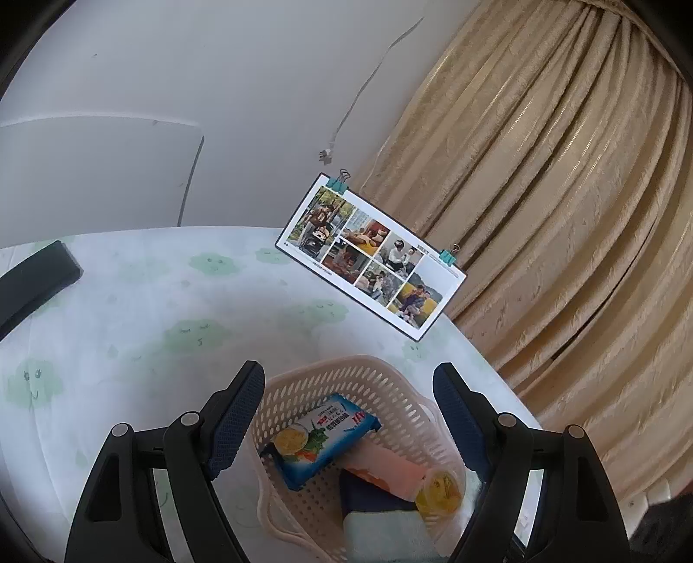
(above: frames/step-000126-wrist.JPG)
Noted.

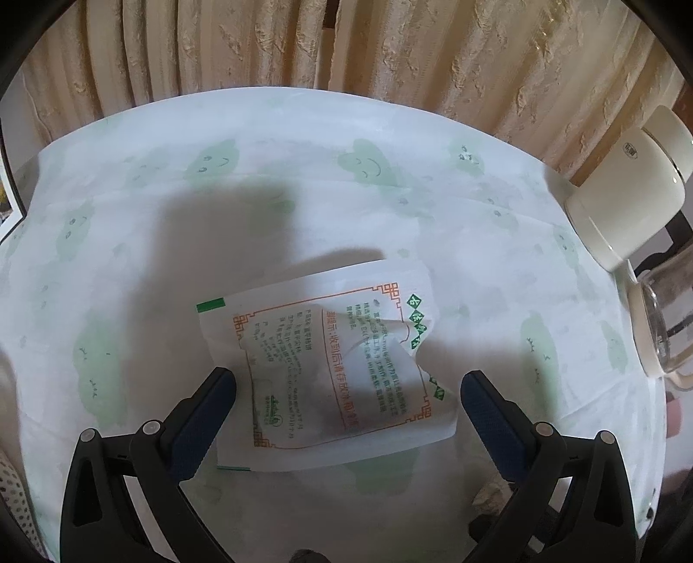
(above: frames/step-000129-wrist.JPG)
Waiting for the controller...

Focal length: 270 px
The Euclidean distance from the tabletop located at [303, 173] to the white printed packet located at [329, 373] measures 130 millimeters.
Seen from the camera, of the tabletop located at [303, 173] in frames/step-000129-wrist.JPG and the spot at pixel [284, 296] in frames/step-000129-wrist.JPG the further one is the tabletop located at [303, 173] in frames/step-000129-wrist.JPG.
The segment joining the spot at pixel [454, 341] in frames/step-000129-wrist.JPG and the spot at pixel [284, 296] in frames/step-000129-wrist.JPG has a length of 86 millimeters.
